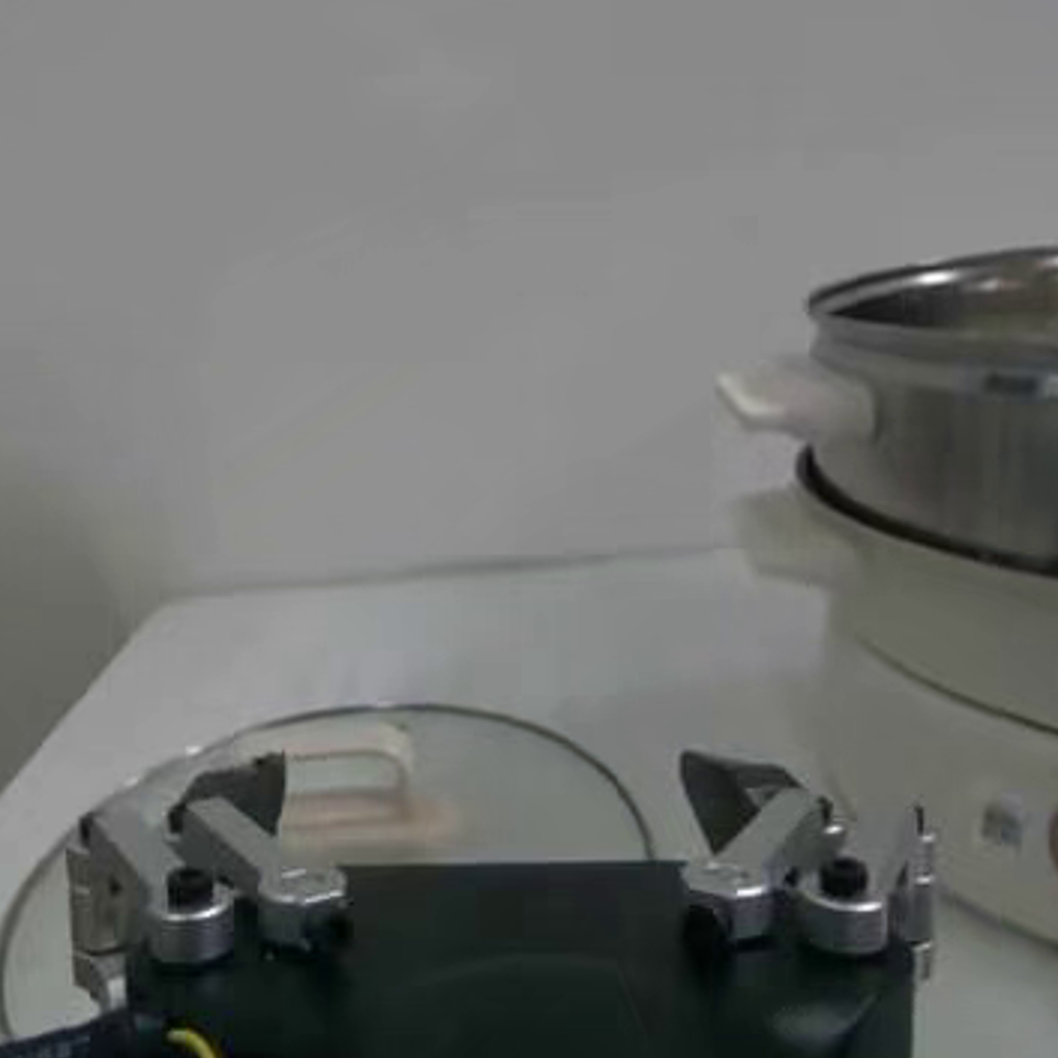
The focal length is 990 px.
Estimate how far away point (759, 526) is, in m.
0.410
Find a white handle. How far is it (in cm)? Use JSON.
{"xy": [801, 403], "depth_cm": 35.5}
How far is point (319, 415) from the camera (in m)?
0.739
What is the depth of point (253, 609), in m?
0.742
